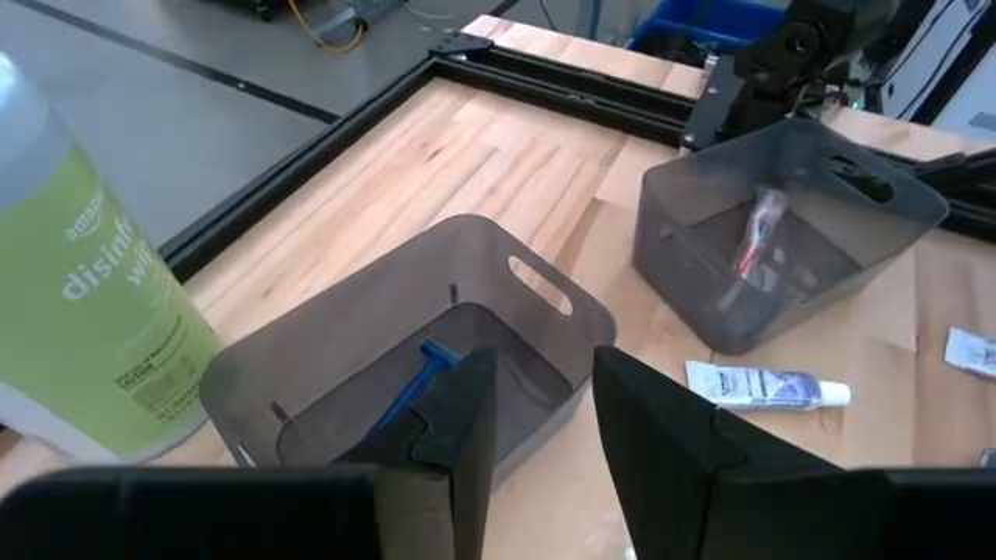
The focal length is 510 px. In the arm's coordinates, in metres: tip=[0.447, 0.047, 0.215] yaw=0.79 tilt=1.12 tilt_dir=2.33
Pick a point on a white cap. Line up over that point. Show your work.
White cap: at (834, 391)
Going straight down, the gripper lands: below the image
Gap right in the image ≈ 0.219 m
Gap up in the image ≈ 0.117 m
Image right, in the arm's axes = (cos(yaw), sin(yaw)) = (cos(0.79), sin(0.79)) = (0.704, 0.710)
Image up, in the arm's axes = (-sin(yaw), cos(yaw)) = (-0.710, 0.704)
Move = gap right × image right + gap up × image up = 0.219 × (0.704, 0.710) + 0.117 × (-0.710, 0.704) = (0.071, 0.238) m
Goal = tip + move = (0.447, 0.047) + (0.071, 0.238) = (0.518, 0.285) m
Distance to move = √(0.071² + 0.238²) = 0.248 m
Lined up to begin with (within 0.02 m)? 0.248 ≥ 0.02, so no
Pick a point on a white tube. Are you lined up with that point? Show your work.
White tube: at (735, 388)
Going straight down, the gripper lands: below the image
Gap right in the image ≈ 0.157 m
Gap up in the image ≈ 0.123 m
Image right, in the arm's axes = (cos(yaw), sin(yaw)) = (cos(0.79), sin(0.79)) = (0.704, 0.710)
Image up, in the arm's axes = (-sin(yaw), cos(yaw)) = (-0.710, 0.704)
Move = gap right × image right + gap up × image up = 0.157 × (0.704, 0.710) + 0.123 × (-0.710, 0.704) = (0.023, 0.198) m
Goal = tip + move = (0.447, 0.047) + (0.023, 0.198) = (0.470, 0.245) m
Distance to move = √(0.023² + 0.198²) = 0.199 m
Lined up (within 0.02 m)? 0.199 ≥ 0.02, so no
